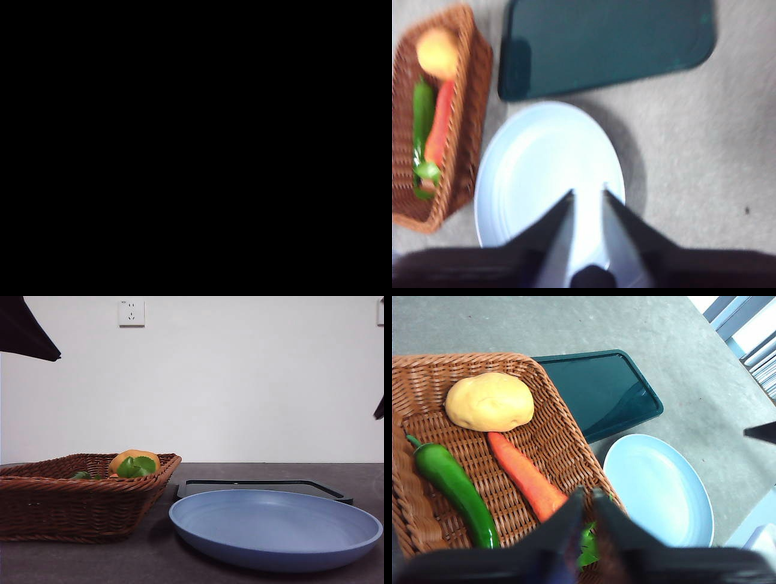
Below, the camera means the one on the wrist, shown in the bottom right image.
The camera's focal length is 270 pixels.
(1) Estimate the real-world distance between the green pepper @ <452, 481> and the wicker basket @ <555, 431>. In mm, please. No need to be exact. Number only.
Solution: 129
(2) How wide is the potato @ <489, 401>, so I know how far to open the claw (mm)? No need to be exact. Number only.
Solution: 63
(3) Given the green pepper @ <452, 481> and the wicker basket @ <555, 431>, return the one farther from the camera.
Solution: wicker basket
